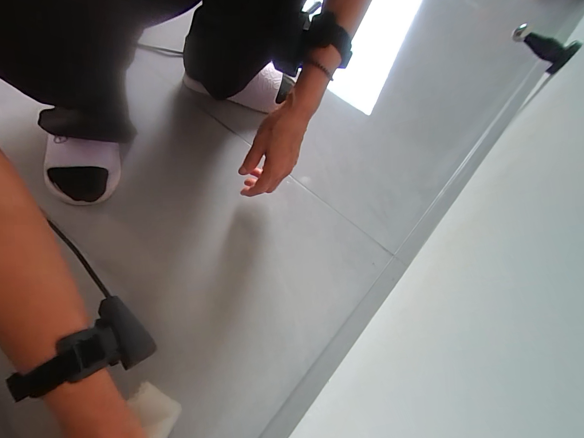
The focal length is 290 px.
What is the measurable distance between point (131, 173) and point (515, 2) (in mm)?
1243

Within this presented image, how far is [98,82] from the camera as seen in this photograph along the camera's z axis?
1.368ft

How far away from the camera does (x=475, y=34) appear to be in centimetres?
109.0

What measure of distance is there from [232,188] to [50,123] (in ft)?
0.90

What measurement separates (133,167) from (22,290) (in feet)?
1.04

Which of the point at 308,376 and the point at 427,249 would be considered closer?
the point at 427,249

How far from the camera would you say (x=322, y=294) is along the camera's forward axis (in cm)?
40.4

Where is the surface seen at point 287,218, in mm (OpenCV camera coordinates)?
(-7, -1, 447)

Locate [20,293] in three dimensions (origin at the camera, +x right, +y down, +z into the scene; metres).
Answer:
(-0.203, 0.056, 0.209)

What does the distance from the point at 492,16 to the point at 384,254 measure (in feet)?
3.54

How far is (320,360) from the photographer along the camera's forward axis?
361 millimetres

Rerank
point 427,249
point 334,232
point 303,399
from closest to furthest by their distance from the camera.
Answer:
point 427,249
point 303,399
point 334,232

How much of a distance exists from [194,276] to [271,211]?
0.495 ft

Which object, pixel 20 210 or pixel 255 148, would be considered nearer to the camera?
pixel 20 210

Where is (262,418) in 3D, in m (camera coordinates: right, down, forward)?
(-0.033, 0.231, 0.326)

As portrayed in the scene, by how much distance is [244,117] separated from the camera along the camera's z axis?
1.735 feet

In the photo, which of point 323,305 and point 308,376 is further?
point 323,305

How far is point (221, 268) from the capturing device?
417 mm

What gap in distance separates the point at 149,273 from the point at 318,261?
0.825 feet

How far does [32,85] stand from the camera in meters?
0.39

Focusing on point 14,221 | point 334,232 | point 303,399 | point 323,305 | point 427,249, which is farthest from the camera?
point 334,232

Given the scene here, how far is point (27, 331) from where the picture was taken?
8.20 inches

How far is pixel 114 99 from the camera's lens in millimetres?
429
